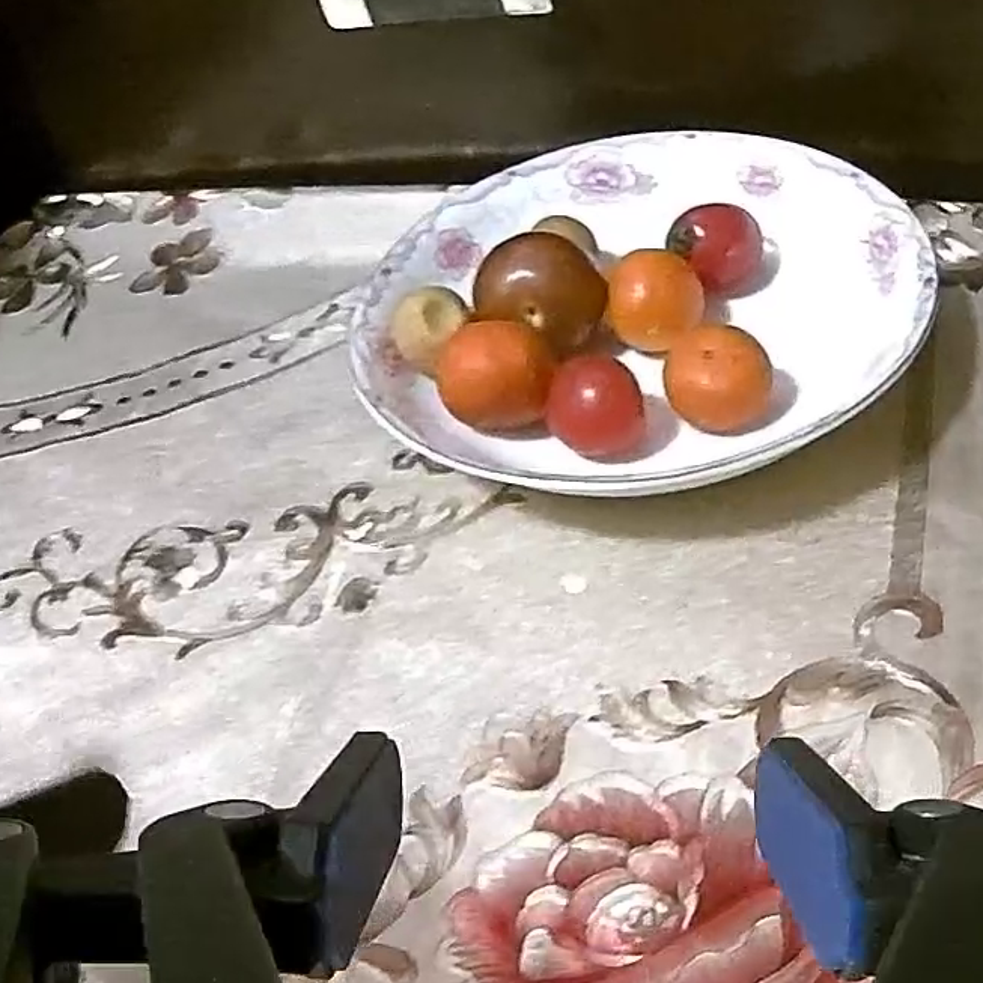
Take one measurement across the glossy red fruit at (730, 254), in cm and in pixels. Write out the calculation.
Real size ~ 3.0 cm
Endpoints: (690, 209), (752, 279)
Apparent size = sqrt((752 - 690)**2 + (279 - 209)**2) = 94 px
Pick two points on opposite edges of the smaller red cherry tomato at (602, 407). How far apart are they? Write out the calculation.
Real size ~ 2.7 cm
Endpoints: (547, 407), (643, 407)
Apparent size = 643 - 547 = 96 px
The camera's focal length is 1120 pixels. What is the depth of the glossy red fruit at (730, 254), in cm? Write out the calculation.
Distance = focal length * real size / apparent size = 1120 * 3.0 / 94 = 35.7 cm
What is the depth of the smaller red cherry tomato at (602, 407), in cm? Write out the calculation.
Distance = focal length * real size / apparent size = 1120 * 2.7 / 96 = 31.5 cm
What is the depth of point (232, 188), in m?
0.463
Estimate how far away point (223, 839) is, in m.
0.087
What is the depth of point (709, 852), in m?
0.234
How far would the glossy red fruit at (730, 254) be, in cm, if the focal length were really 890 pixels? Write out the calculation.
Distance = focal length * real size / apparent size = 890 * 3.0 / 94 = 28.4 cm
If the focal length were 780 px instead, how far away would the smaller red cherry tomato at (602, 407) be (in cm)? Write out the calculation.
Distance = focal length * real size / apparent size = 780 * 2.7 / 96 = 21.9 cm
